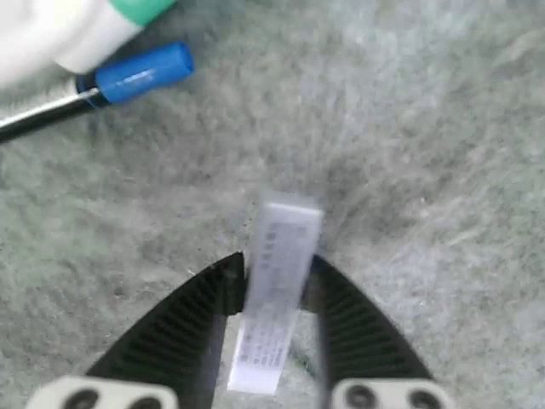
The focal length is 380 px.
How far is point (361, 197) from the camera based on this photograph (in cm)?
13.4

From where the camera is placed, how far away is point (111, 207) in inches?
5.50

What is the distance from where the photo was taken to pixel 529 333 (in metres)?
0.17

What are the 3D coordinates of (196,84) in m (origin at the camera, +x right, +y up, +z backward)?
(-0.025, 0.036, -0.116)

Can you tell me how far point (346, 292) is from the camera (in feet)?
0.37

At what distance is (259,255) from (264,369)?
48mm

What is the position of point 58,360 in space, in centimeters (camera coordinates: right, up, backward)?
(-10.7, -7.5, -18.6)

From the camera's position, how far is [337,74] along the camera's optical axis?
0.372ft

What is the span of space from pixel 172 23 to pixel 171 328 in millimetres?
82

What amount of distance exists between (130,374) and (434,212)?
4.24 inches

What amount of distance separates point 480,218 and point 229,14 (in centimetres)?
10.7

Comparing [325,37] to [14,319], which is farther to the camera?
[14,319]

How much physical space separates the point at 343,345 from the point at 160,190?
0.08m

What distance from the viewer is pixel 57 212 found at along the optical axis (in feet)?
0.47

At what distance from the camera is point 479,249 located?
0.14m

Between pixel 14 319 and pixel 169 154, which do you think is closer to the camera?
pixel 169 154

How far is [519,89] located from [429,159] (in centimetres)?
3.2

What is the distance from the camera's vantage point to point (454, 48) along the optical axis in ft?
0.36

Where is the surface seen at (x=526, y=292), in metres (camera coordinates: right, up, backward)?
(0.099, -0.035, -0.155)

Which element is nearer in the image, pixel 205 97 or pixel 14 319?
pixel 205 97

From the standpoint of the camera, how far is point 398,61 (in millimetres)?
111
